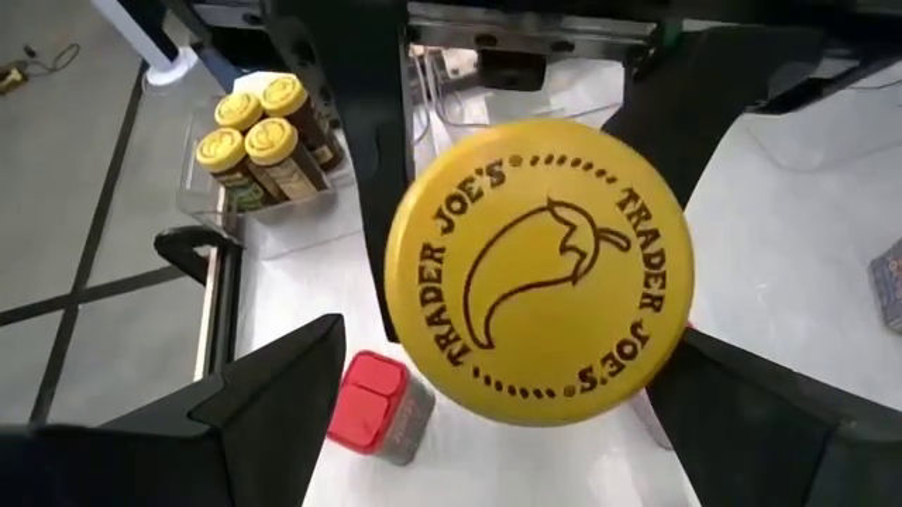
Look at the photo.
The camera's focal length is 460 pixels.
<question>To make the small cork-topped jar near (x=220, y=154)'s bounding box enclose the yellow lid near (x=540, y=248) as well, do you extend it on the right or left side?</question>
<answer>Right.</answer>
<question>If I want to set a napkin beside the yellow lid near (x=540, y=248) on the side away from the small cork-topped jar near (x=220, y=154), which side of the yellow lid near (x=540, y=248) is that in the image, right or left?</question>
<answer>Right.</answer>
<question>With +z pointing forward from the camera, does the small cork-topped jar near (x=220, y=154) have the greater z coordinate compared with the yellow lid near (x=540, y=248)?</question>
<answer>Yes.</answer>
